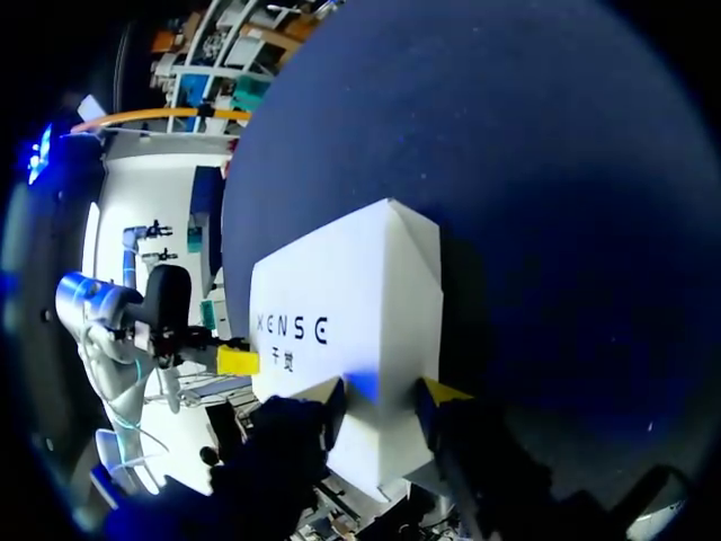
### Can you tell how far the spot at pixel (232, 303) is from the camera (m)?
about 0.567m

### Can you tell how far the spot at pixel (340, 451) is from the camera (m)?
about 0.108m

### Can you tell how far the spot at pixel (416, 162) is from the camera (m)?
about 0.132m

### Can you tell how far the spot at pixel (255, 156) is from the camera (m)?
about 0.382m

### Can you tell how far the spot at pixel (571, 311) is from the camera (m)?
about 0.080m

